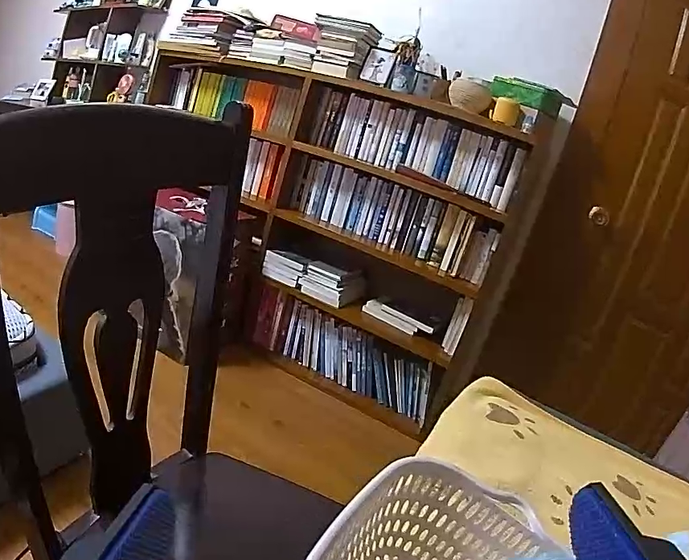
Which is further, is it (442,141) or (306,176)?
(306,176)

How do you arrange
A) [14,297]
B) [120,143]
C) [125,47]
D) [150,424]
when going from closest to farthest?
[120,143] < [150,424] < [14,297] < [125,47]

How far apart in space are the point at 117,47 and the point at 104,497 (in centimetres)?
237.2

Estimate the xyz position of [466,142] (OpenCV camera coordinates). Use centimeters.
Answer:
(38.3, -44.7, 151.8)

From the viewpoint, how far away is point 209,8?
5.850ft

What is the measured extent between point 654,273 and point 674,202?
25.8 cm

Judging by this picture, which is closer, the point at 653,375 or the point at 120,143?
the point at 120,143

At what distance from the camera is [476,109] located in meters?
1.439

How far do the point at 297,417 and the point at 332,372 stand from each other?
274 mm

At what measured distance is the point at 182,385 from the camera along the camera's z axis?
161.2cm

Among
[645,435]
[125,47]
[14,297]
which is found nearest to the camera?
[645,435]

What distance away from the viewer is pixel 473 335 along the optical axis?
166.5 centimetres

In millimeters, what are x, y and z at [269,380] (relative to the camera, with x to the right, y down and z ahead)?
(-280, 370, 1801)

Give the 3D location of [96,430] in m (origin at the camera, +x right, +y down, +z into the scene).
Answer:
(-0.313, 0.176, 0.543)

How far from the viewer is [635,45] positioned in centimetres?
134.1

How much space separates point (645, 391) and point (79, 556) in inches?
73.69

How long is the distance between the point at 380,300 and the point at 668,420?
3.879 ft

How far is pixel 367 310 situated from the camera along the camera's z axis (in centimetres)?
176.6

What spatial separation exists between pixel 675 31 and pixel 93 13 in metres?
2.840

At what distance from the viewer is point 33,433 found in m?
0.955

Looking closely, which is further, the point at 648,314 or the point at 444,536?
the point at 648,314

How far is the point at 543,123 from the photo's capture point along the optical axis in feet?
4.626

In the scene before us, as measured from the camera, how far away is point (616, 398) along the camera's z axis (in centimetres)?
157.9
